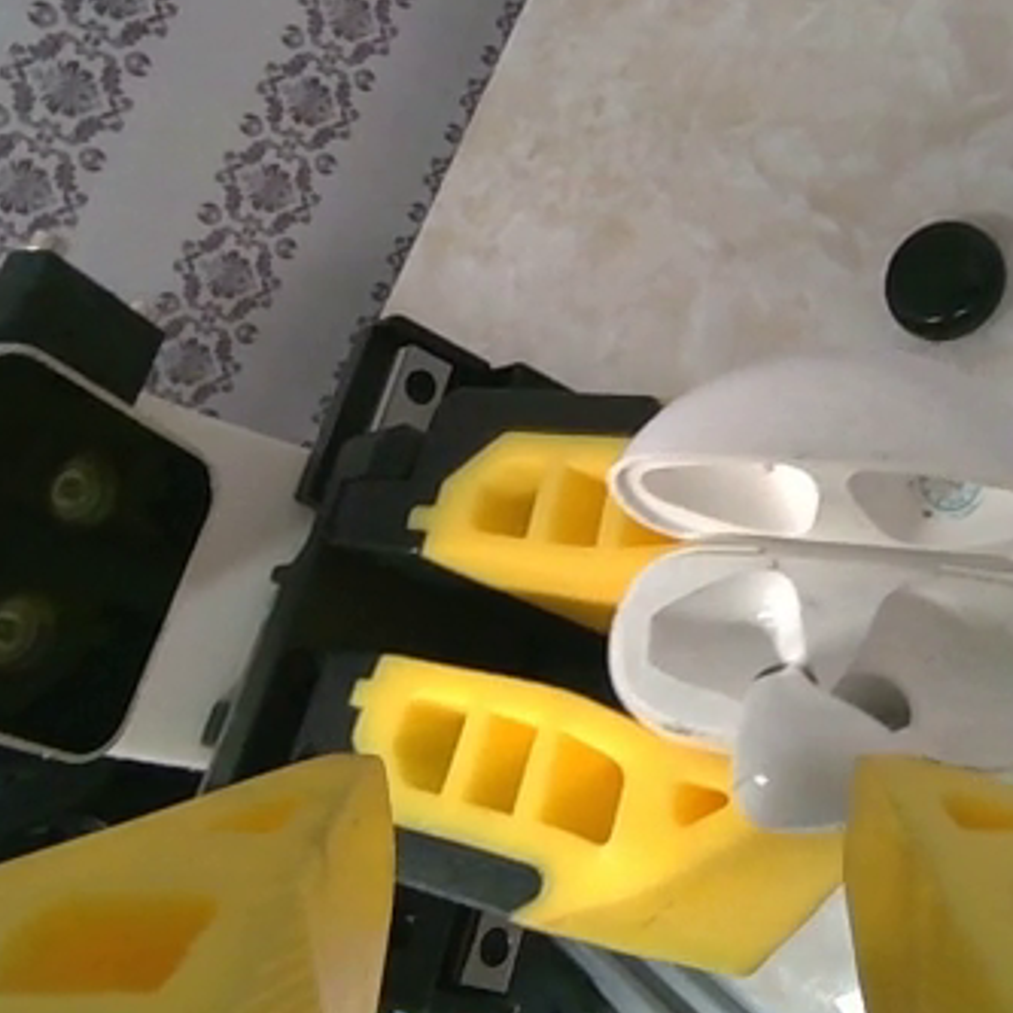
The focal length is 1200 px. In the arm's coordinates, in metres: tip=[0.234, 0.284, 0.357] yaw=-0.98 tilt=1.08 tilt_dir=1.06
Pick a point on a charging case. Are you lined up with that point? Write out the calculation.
Charging case: pixel (871, 512)
Where the gripper would land if it went straight down: (756, 827)
Error right in the picture ≈ 0.010 m
Error up in the picture ≈ 0.029 m
Picture right, in the arm's axes = (cos(yaw), sin(yaw)) = (cos(-0.98), sin(-0.98)) = (0.557, -0.830)
Picture up, in the arm's axes = (-sin(yaw), cos(yaw)) = (0.830, 0.557)
Move = error right × picture right + error up × picture up = 0.010 × (0.557, -0.830) + 0.029 × (0.830, 0.557) = (0.030, 0.008) m
Goal = tip + move = (0.234, 0.284) + (0.030, 0.008) = (0.264, 0.292) m
Distance to move = √(0.030² + 0.008²) = 0.031 m
Lined up (within 0.02 m)? 0.031 ≥ 0.02, so no
